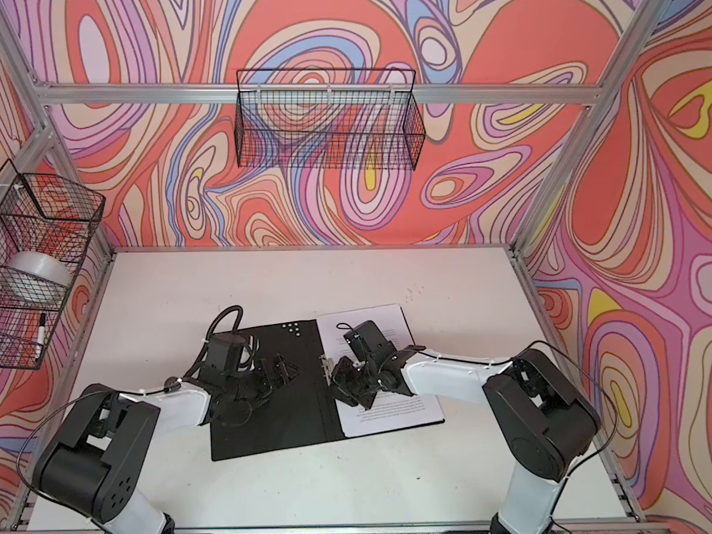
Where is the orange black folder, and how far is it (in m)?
(305, 412), 0.916 m
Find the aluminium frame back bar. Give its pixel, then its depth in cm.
(389, 94), 90.4 cm
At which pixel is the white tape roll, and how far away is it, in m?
(35, 278), 0.709 m
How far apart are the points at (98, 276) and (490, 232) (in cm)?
114.1
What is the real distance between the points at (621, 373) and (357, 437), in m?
0.562
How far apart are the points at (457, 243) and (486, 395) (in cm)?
85.5
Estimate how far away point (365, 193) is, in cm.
115.5
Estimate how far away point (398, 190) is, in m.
1.149
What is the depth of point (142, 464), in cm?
49.8
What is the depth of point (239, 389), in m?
0.796
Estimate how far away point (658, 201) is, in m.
0.796
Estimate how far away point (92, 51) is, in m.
0.866
